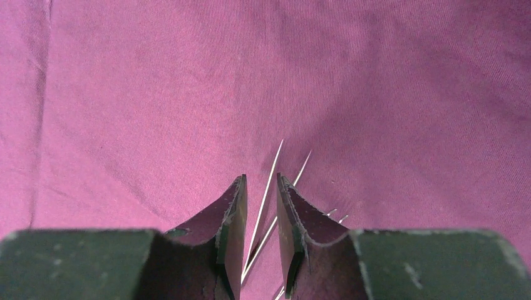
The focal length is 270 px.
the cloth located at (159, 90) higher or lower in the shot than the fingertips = higher
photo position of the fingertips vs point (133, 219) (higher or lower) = higher
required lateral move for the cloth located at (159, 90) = left
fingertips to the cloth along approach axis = 1.8 inches
